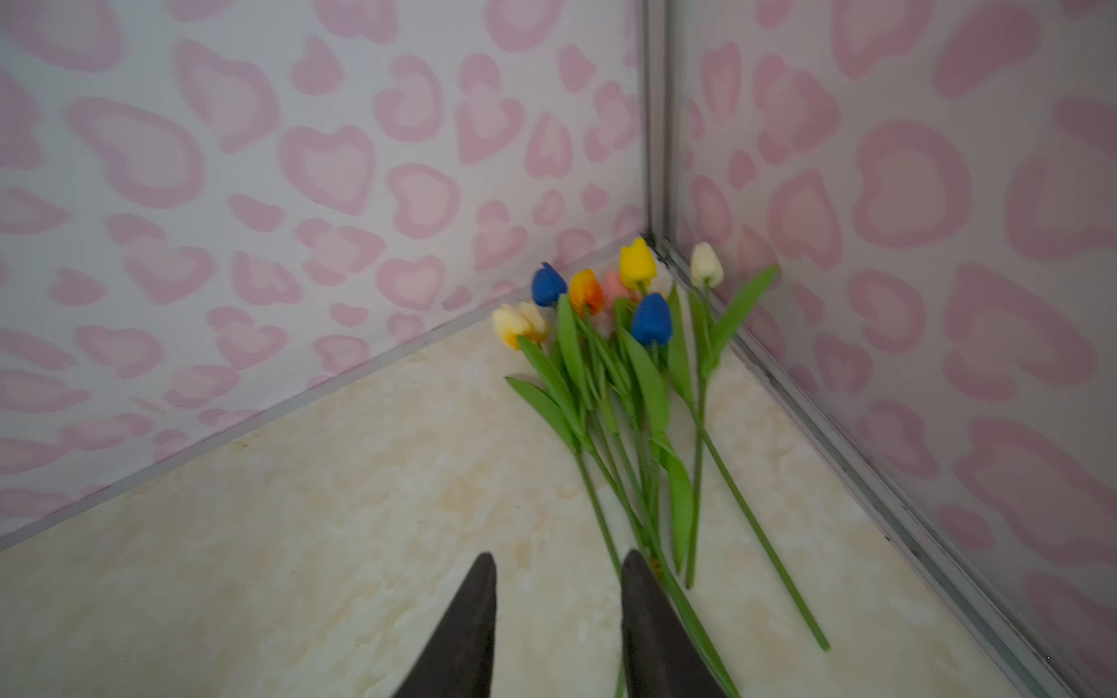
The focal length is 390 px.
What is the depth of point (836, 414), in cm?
35.7
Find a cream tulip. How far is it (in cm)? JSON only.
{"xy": [705, 266], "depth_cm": 39.9}
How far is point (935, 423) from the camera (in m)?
0.270
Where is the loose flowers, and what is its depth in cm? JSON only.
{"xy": [609, 373], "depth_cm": 34.0}
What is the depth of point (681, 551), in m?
0.276
